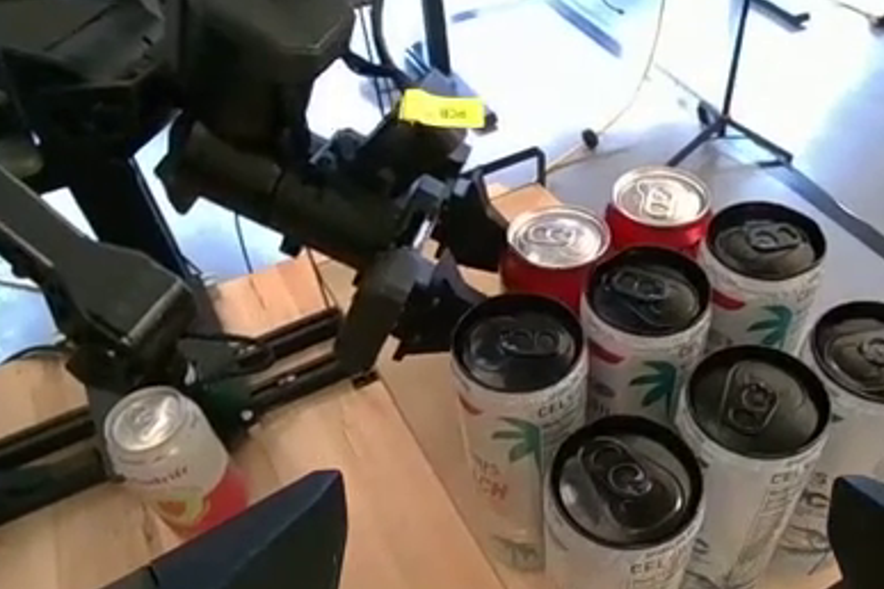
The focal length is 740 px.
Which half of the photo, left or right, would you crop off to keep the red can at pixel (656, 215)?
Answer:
Left
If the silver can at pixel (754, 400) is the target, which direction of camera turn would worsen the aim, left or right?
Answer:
Left
